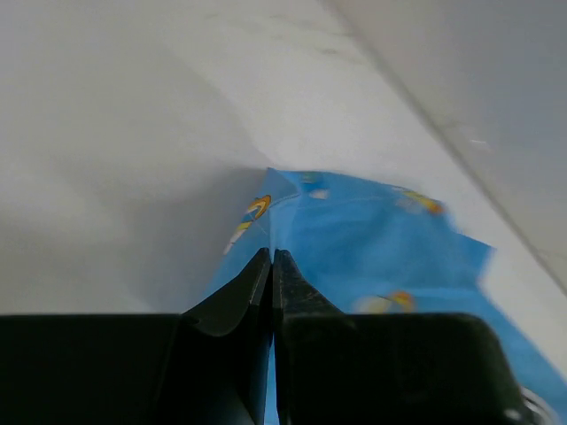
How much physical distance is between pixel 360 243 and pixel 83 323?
0.230 metres

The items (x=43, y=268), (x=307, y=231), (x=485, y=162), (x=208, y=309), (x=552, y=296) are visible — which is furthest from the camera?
(x=552, y=296)

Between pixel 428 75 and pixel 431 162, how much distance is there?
0.265ft

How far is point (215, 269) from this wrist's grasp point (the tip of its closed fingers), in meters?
0.088

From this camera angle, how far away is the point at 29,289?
17.7 centimetres

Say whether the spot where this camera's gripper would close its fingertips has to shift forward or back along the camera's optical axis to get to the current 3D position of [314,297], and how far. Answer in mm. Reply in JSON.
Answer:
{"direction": "back", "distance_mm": 59}

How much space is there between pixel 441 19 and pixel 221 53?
0.159 metres

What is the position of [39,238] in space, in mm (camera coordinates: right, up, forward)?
(-129, -11, 179)

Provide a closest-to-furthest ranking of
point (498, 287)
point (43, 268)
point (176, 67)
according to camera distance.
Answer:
point (43, 268)
point (176, 67)
point (498, 287)

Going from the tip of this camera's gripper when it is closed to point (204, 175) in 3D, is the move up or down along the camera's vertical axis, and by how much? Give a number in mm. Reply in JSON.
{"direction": "up", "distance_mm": 43}

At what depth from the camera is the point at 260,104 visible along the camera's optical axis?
0.791 feet

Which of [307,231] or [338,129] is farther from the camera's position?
[338,129]

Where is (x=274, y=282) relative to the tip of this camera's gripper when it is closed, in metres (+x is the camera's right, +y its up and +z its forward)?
(0.002, -0.003, -0.047)

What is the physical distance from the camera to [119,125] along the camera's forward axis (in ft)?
0.647

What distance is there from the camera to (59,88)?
0.183m

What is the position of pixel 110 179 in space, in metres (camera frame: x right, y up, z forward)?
(-0.100, 0.022, 0.195)

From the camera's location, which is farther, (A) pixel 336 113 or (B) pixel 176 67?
(A) pixel 336 113

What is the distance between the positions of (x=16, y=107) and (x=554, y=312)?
0.594 metres

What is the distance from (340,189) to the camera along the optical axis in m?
0.260

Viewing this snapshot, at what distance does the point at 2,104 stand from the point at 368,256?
0.232 metres

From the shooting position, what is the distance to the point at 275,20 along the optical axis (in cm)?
24.8

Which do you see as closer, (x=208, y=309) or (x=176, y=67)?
(x=208, y=309)

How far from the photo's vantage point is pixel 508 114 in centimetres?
28.6

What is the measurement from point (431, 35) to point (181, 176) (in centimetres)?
21.2

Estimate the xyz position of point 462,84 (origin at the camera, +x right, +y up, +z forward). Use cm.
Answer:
(14.4, 10.9, 28.2)

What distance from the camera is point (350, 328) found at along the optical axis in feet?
0.109

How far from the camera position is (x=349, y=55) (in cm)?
28.1
